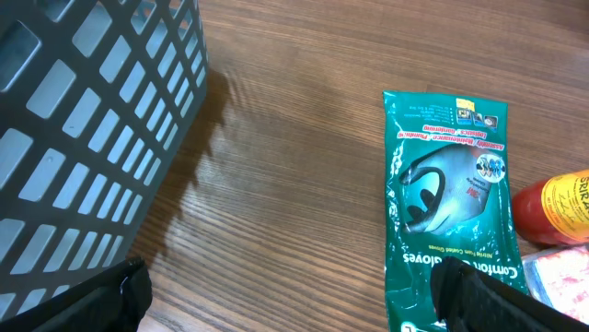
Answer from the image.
In the camera image, which way should you move to go from the teal packet at x=448, y=198 toward the red bottle at x=550, y=204, right or left? Answer: right
Which side of the red bottle at x=550, y=204, left or right, should a spoon go if it must sit between the red bottle at x=550, y=204 and the teal packet at x=448, y=198 in the picture? Answer: left
